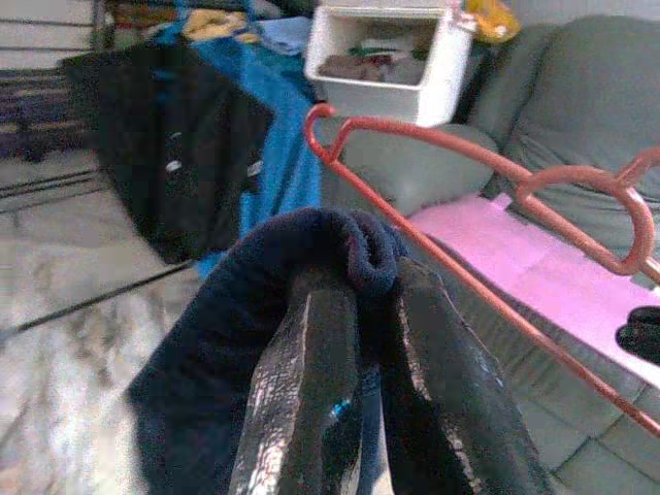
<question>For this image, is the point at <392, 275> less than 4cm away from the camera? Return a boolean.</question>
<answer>False</answer>
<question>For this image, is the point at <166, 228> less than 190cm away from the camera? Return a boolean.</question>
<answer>True</answer>
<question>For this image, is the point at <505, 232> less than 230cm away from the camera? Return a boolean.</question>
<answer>True</answer>
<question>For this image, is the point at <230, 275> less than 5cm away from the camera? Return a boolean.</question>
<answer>False</answer>
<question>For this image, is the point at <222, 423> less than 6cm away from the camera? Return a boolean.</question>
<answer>False</answer>
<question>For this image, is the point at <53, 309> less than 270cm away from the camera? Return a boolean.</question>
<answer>True</answer>
